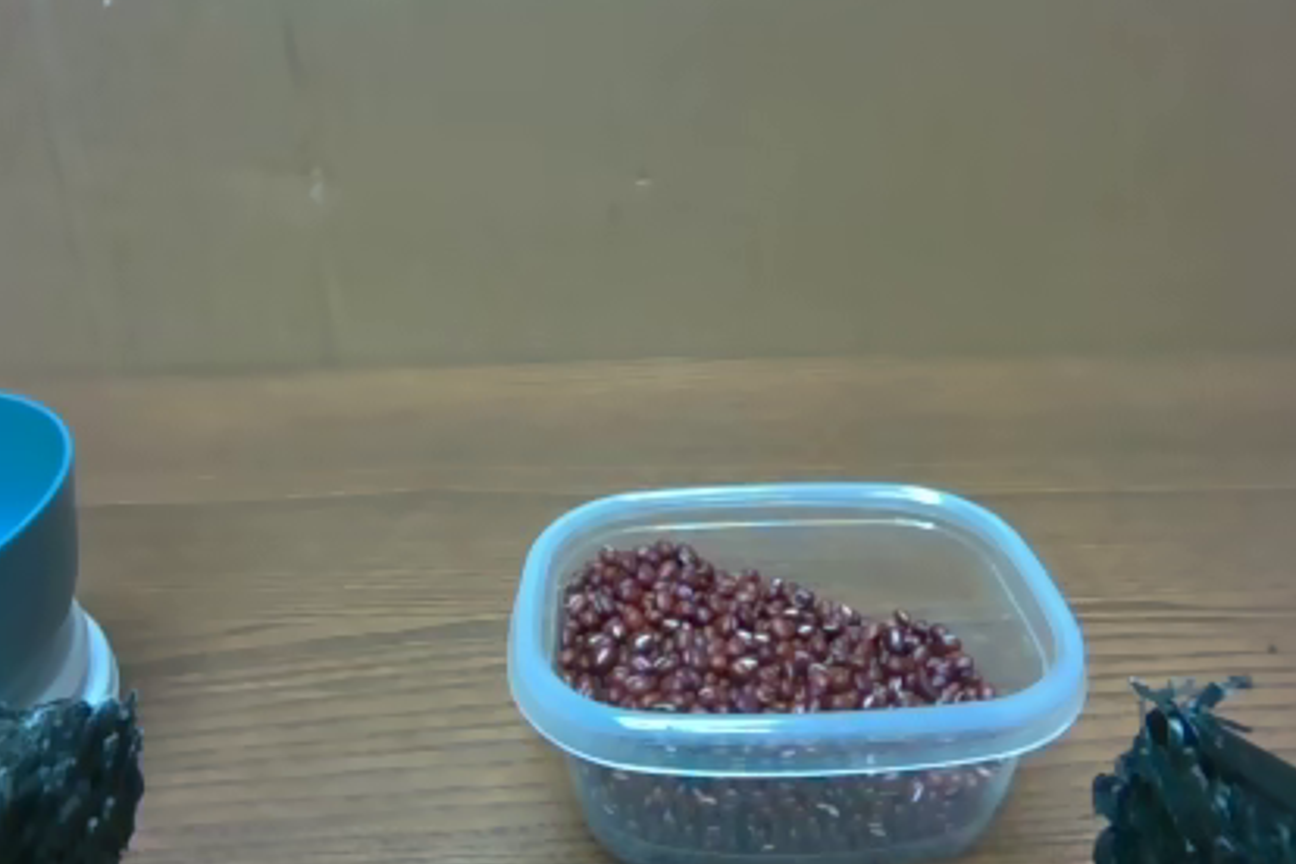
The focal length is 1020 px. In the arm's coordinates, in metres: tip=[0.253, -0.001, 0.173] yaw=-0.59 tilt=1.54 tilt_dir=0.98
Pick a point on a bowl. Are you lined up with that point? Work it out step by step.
Bowl: at (718, 793)
Spot straight below the gripper: below the image
Offset right in the image ~ 0.018 m
Offset up in the image ~ 0.122 m
Image right, in the arm's axes = (cos(yaw), sin(yaw)) = (cos(-0.59), sin(-0.59)) = (0.831, -0.556)
Image up, in the arm's axes = (-sin(yaw), cos(yaw)) = (0.556, 0.831)
Move = offset right * image right + offset up * image up = 0.018 * (0.831, -0.556) + 0.122 * (0.556, 0.831) = (0.083, 0.091) m
Goal = tip + move = (0.253, -0.001) + (0.083, 0.091) = (0.336, 0.090) m
Distance to move = sqrt(0.083**2 + 0.091**2) = 0.123 m
Lined up (within 0.02 m)? 0.123 >= 0.02, so no
